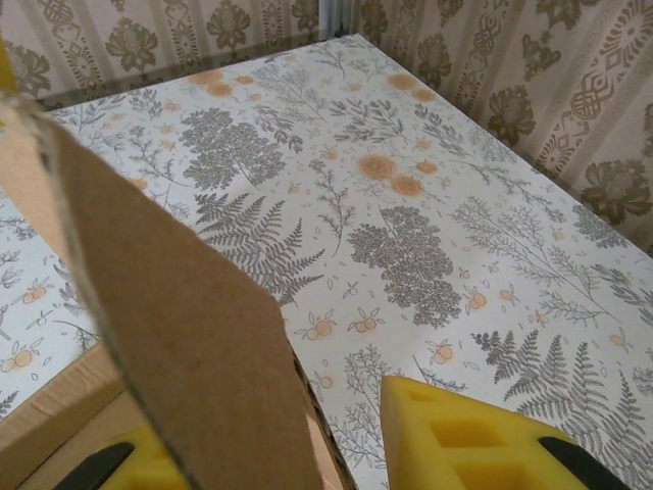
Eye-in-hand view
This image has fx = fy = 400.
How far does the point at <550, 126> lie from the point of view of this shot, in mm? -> 424 millimeters
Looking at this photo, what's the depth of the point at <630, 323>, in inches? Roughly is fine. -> 13 inches
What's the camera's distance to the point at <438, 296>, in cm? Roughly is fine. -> 34 centimeters
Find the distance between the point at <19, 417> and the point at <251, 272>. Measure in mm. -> 179 millimeters
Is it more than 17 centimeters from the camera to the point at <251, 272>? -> yes
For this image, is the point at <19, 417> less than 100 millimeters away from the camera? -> no
